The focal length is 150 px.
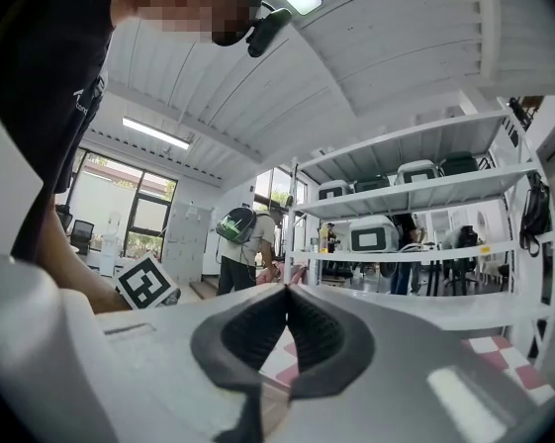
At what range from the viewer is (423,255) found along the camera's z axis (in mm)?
686

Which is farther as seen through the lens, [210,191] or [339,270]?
[210,191]

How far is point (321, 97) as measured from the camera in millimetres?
1730

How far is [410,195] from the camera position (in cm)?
90.9

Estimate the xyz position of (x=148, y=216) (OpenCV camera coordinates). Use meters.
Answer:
(-3.619, -0.085, 3.530)

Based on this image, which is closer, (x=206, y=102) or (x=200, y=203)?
(x=206, y=102)

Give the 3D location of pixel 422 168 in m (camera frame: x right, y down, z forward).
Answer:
(1.175, -0.408, 0.851)

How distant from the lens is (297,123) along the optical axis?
2.312 m

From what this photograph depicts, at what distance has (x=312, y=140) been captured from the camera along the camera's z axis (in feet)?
7.791

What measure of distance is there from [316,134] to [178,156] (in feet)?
11.908

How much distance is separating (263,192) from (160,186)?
3.181 meters

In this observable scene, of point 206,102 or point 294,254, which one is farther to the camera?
point 206,102

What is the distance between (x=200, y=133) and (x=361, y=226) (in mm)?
3047

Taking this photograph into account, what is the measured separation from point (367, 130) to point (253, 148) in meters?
2.358

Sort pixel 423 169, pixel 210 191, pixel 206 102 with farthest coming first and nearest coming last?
pixel 210 191 > pixel 206 102 > pixel 423 169

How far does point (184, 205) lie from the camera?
364.8 centimetres

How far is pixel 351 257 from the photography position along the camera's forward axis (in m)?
1.027

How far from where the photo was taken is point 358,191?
126.7cm

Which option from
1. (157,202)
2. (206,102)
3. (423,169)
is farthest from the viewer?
(157,202)

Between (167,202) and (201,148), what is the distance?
1.946 metres

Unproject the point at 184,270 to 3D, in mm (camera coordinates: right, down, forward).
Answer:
(-2363, 1269, 3455)

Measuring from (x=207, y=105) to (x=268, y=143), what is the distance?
142.1 centimetres

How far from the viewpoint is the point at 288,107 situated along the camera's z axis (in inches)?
78.38
